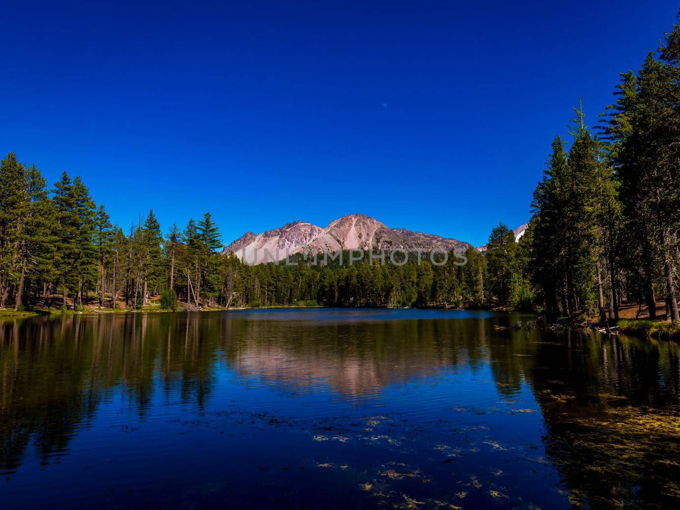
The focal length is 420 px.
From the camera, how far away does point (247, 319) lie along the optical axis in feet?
240

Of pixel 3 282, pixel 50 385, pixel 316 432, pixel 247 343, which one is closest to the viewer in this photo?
pixel 316 432

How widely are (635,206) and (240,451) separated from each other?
29.4 m

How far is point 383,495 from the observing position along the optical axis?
804cm

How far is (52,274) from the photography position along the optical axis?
65123mm

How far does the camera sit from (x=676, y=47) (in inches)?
1010

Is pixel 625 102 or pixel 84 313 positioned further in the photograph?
pixel 84 313

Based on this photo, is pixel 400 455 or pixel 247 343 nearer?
pixel 400 455

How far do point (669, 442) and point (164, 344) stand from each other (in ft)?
106

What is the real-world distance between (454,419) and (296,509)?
7328mm

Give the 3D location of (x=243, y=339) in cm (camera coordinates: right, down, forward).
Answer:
(-881, 778, 3878)

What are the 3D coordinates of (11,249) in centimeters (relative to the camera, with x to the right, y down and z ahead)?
(-4613, -81, 6048)

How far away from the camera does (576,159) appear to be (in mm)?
46132

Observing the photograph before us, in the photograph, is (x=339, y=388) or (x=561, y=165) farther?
(x=561, y=165)

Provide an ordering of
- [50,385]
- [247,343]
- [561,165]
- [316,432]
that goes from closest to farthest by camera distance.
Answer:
[316,432], [50,385], [247,343], [561,165]

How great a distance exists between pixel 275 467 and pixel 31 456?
6.01 m

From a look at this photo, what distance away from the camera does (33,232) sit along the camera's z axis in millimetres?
65594

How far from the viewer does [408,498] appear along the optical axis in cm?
784

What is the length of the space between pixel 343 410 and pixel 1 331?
40.1 metres

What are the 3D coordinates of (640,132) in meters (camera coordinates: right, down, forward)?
(23.51, -9.54, 31.94)

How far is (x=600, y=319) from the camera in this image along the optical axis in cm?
4226

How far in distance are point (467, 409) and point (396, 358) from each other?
1270 centimetres

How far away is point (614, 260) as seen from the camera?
4004 cm
